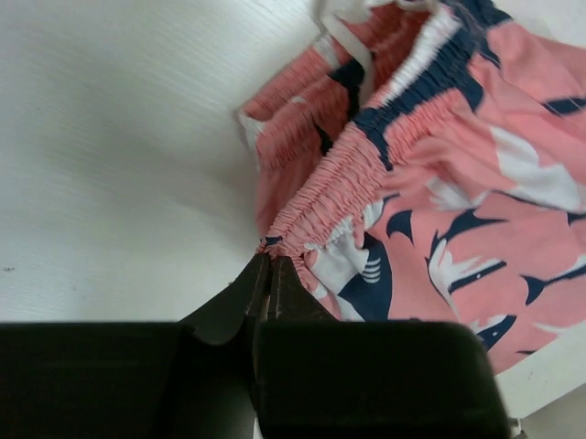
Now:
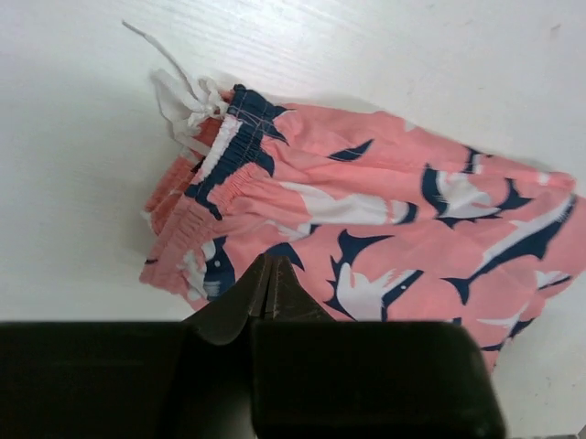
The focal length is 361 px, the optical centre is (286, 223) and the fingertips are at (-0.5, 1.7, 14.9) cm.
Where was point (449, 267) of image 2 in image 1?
[534, 265]
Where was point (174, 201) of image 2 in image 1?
[296, 117]
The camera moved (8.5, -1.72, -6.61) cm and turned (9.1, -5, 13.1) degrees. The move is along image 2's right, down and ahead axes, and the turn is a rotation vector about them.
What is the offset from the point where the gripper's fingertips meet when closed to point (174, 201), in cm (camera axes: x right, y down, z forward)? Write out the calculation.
Match in image 1: (296, 117)
Lens distortion: small
With the camera's turn undone = (296, 117) rotated by (-9.1, 5, -13.1) degrees = (309, 173)
Disparity in x = 309 − 174 = 135 px
Pixels from centre = 309 − 286 = 23 px
Depth = (focal length × move right − pixels from centre × move ahead) ÷ disparity = (361 × 8.5 − 23 × (-6.61)) ÷ 135 = (3068.5 − (-152.03)) ÷ 135 = 3220.53 ÷ 135 = 23.9 cm
Right of the camera = (x − centre x) × depth ÷ focal length = (174 − 286) × 23.9 ÷ 361 = -7.4 cm
Down from the camera = (y − centre y) × depth ÷ focal length = (201 − 223) × 23.9 ÷ 361 = -1.5 cm
Offset = (right, down, depth) − fingertips = (-7.4, -1.5, 23.9) − (-0.5, 1.7, 14.9) = (-6.9, -3.2, 9.0) cm
If I closed now, would that point be between the fingertips? no
